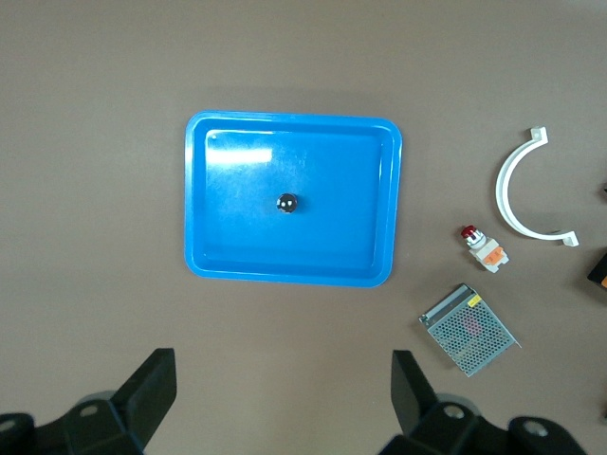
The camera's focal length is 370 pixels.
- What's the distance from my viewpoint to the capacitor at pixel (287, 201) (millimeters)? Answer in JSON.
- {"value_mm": 552}
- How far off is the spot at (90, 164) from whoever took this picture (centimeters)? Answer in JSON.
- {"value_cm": 60.4}
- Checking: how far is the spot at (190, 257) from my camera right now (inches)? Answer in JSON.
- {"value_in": 23.5}
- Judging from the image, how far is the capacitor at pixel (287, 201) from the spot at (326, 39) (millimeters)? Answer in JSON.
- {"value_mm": 261}
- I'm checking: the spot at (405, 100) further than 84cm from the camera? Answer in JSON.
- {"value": false}
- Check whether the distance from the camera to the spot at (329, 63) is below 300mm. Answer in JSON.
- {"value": false}
